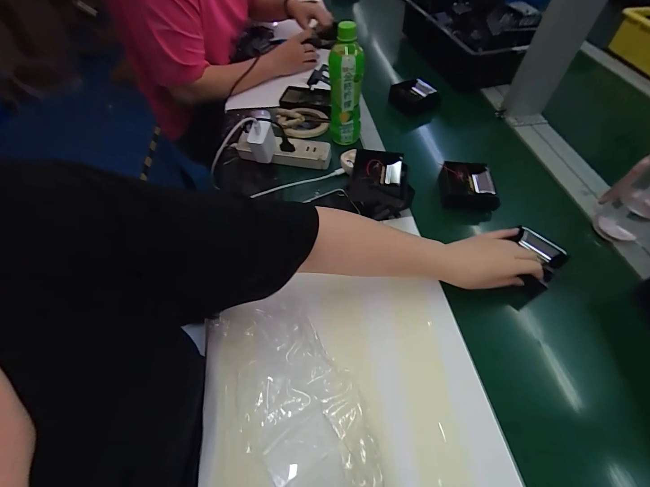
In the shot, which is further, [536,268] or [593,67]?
[593,67]

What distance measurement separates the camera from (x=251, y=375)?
0.381m

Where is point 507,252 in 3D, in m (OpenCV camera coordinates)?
(0.250, 0.013, 0.418)

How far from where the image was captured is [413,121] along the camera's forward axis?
743 mm

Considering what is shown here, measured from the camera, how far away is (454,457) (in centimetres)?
36.6

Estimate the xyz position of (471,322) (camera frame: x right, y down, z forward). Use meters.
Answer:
(0.242, 0.131, 0.504)

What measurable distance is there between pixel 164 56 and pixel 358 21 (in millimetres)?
852

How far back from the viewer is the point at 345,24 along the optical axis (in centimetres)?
46.5

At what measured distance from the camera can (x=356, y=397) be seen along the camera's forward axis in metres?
0.365

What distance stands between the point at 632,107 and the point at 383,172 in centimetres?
69.1

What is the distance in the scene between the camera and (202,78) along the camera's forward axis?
25.95 inches

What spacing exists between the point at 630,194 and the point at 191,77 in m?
0.796

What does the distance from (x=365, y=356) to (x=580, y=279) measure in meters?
0.360

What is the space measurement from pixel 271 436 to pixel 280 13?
0.950 meters

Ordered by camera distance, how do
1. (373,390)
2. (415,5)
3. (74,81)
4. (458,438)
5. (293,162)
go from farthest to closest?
(74,81) > (415,5) > (293,162) > (373,390) > (458,438)

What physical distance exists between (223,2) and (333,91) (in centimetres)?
38.2

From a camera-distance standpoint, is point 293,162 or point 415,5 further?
point 415,5

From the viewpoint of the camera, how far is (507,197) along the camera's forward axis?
85.3 centimetres

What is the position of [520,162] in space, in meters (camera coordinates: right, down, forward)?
(0.501, -0.208, 0.777)

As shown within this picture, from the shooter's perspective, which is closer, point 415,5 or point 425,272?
point 425,272

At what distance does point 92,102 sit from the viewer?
5.440ft

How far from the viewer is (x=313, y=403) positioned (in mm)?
366

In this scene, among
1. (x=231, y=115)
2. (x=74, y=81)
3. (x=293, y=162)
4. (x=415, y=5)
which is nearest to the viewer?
(x=293, y=162)
